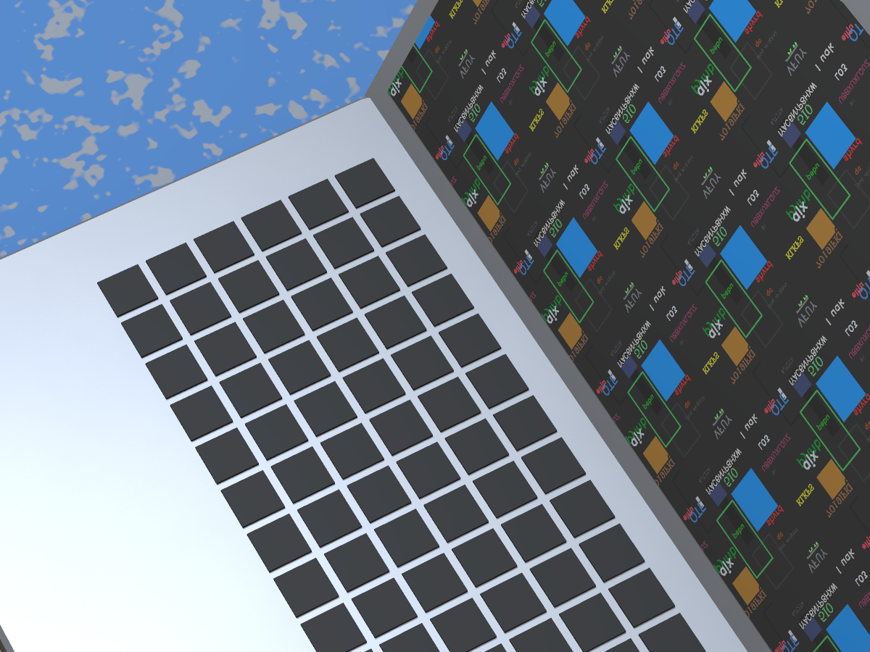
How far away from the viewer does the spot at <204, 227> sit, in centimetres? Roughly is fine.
Estimated at 102 centimeters.

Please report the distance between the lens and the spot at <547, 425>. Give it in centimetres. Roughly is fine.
Its depth is about 97 centimeters.

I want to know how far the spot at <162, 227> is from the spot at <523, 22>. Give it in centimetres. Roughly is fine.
Straight line: 15 centimeters.

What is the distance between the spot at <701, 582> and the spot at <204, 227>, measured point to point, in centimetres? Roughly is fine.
About 22 centimeters, straight-line.

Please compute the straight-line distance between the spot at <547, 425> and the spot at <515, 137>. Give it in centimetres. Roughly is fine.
That's roughly 10 centimeters.

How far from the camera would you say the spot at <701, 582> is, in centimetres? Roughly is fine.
It's roughly 94 centimeters from the lens.

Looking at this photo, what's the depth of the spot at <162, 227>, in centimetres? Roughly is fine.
It's about 102 centimeters away.

